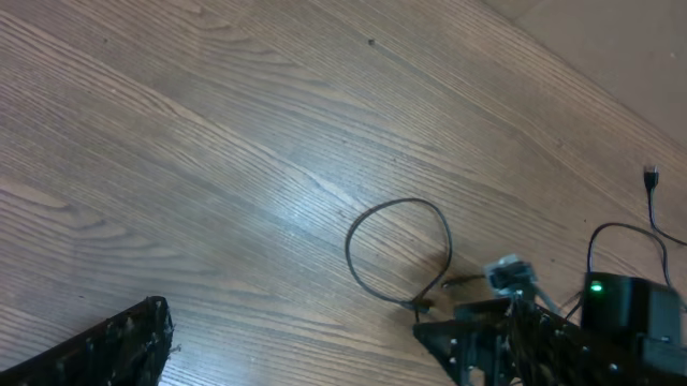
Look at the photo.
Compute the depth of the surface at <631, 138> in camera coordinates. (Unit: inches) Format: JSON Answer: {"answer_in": 24}
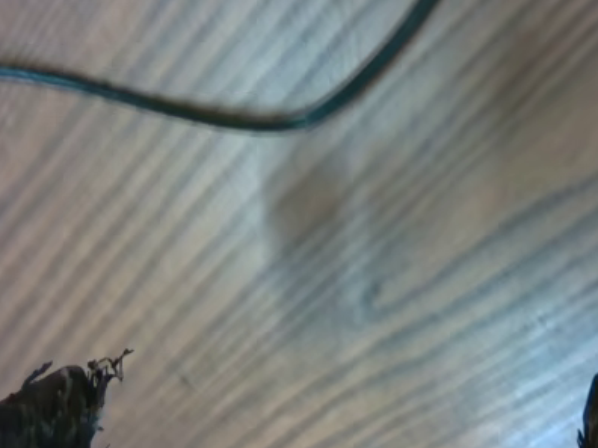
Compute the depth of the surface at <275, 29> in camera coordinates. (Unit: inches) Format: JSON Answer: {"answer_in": 6}
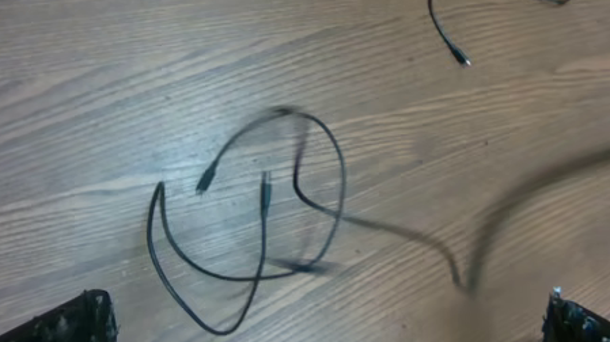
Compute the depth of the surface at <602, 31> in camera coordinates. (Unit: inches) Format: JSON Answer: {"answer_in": 28}
